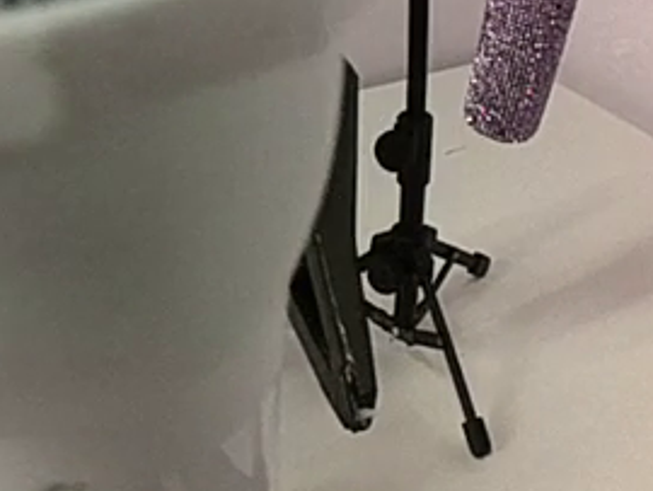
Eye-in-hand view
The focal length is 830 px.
Input: Checking: how far is the spot at 482,177 from my camera right now (cm)?
Output: About 71 cm.
Input: Tell me how far into the scene the spot at 574,61 sits, measured from the camera. Report lengths in cm.
Output: About 87 cm.
Input: What's the z-distance of the spot at 310,487 from the camera (cm)?
Output: About 44 cm.
Input: In this picture, how far from the camera is the spot at 395,463 (cm)?
Output: About 45 cm.
